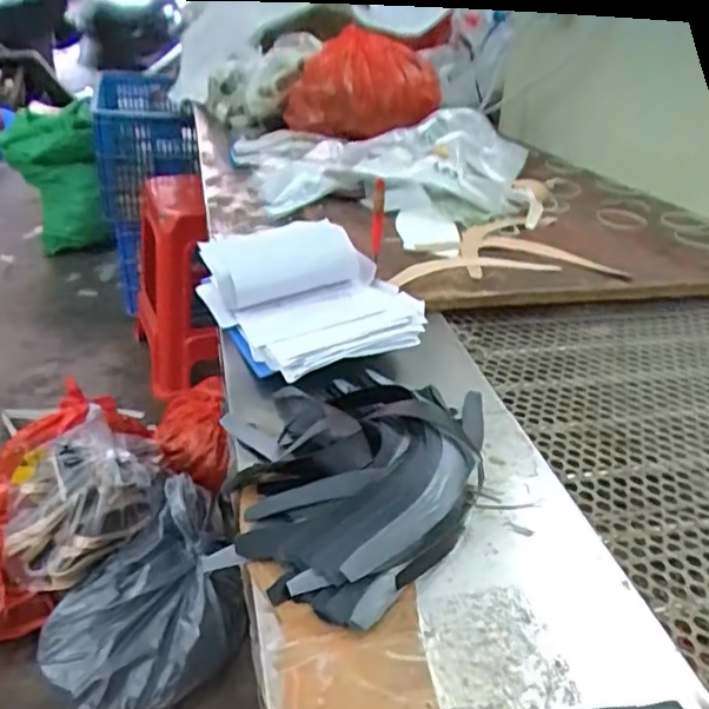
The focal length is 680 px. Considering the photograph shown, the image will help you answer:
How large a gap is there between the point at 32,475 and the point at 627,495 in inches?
40.23

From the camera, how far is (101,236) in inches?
84.45

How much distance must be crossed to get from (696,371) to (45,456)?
1.032 meters

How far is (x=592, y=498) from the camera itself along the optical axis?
525 mm

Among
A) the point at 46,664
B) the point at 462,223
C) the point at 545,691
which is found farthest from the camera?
the point at 46,664

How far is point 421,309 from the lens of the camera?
65.1 centimetres

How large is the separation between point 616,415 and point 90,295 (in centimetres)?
192.2

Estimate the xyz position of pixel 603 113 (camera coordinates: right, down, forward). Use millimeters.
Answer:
(424, -410, 1151)

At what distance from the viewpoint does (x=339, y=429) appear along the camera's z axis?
0.478 meters

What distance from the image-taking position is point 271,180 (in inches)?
38.98

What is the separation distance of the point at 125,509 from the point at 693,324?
36.34 inches

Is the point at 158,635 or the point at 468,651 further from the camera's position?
the point at 158,635

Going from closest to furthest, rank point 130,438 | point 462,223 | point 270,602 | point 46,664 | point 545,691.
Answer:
point 545,691 → point 270,602 → point 462,223 → point 46,664 → point 130,438

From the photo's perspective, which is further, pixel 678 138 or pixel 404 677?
pixel 678 138

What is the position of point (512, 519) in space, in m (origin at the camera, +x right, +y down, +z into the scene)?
(0.110, 0.114, 0.468)

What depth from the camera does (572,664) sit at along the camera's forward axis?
373 mm

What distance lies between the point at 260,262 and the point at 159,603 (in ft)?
2.199

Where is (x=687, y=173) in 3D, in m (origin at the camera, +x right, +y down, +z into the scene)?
(0.569, -0.309, 1.157)

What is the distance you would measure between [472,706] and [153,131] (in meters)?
1.918

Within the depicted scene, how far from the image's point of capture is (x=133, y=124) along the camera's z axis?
1.932m

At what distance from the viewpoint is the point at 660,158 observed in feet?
3.821

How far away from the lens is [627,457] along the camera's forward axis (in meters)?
0.566

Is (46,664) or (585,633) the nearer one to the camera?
(585,633)
